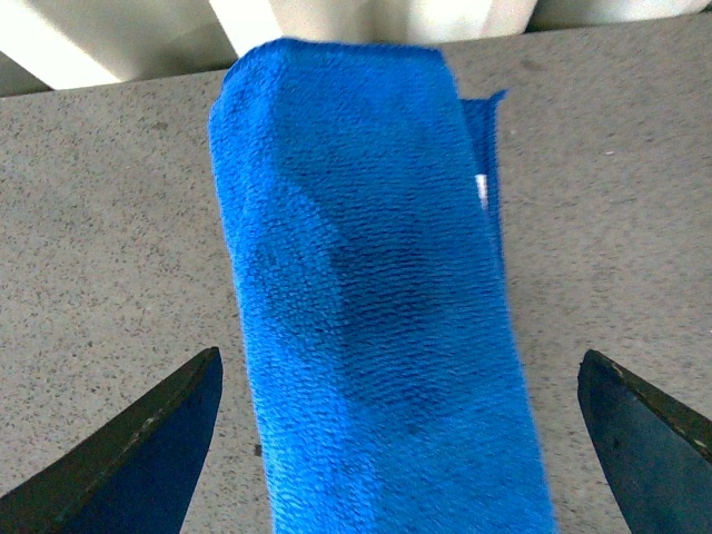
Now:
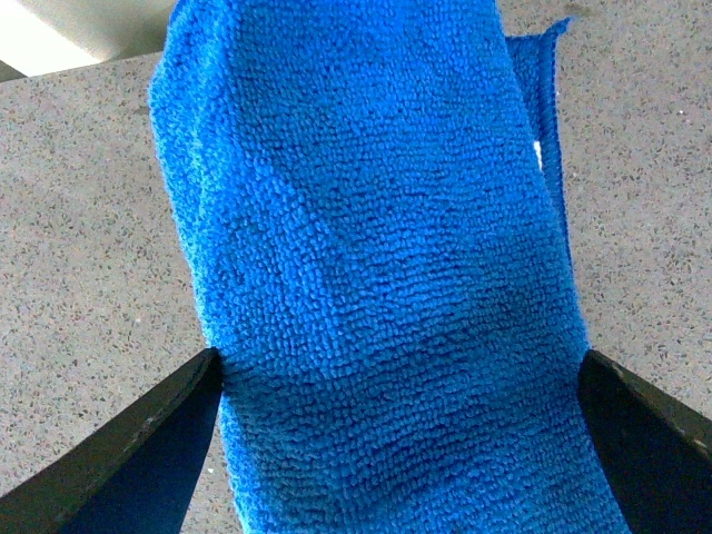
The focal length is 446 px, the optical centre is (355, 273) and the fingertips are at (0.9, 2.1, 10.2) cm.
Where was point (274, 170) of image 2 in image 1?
[301, 189]
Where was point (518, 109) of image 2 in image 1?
[467, 153]
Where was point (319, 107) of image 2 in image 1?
[330, 147]
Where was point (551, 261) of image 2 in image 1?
[485, 260]
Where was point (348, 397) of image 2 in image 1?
[345, 339]
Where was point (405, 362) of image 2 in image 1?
[382, 320]
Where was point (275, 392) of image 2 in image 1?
[296, 335]
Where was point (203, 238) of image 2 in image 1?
[246, 231]
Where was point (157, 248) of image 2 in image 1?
[168, 246]
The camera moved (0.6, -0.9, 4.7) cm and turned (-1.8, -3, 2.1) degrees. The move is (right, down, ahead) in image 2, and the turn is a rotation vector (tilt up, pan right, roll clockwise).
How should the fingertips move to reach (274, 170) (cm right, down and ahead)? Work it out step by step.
Match in image 1: (301, 189)
Lens distortion: small
With the camera's turn undone = (301, 189) rotated by (1.8, 3, -2.1) degrees = (321, 176)
Parallax in x = 321 - 274 = 47 px
Pixels from centre = 321 - 355 = -34 px
Depth = (focal length * move right - pixels from centre * move ahead) / parallax = (446 * 0.6 - (-34) * 4.7) / 47 = (267.6 - (-159.8)) / 47 = 427.4 / 47 = 9.1 cm
Right of the camera = (x - centre x) * depth / focal length = (274 - 355) * 9.1 / 446 = -1.7 cm
Down from the camera = (y - centre y) * depth / focal length = (170 - 273) * 9.1 / 446 = -2.1 cm
From the fingertips = (right, down, depth) - fingertips = (-1.7, -2.1, 9.1) - (0.9, 2.1, 10.2) = (-2.6, -4.2, -1.1) cm
Between the fingers? no
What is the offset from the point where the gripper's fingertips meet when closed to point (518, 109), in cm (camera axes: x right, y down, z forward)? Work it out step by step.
Match in image 1: (467, 153)
Lens distortion: small
With the camera's turn undone = (467, 153) rotated by (1.8, 3, -2.1) degrees = (488, 131)
Parallax in x = 488 - 518 = -30 px
Pixels from centre = 488 - 355 = 133 px
Depth = (focal length * move right - pixels from centre * move ahead) / parallax = (446 * 0.6 - 133 * 4.7) / (-30) = (267.6 - 625.1) / (-30) = -357.5 / (-30) = 11.9 cm
Right of the camera = (x - centre x) * depth / focal length = (518 - 355) * 11.9 / 446 = 4.3 cm
Down from the camera = (y - centre y) * depth / focal length = (109 - 273) * 11.9 / 446 = -4.4 cm
From the fingertips = (right, down, depth) - fingertips = (4.3, -4.4, 11.9) - (0.9, 2.1, 10.2) = (3.4, -6.5, 1.7) cm
Between the fingers? no
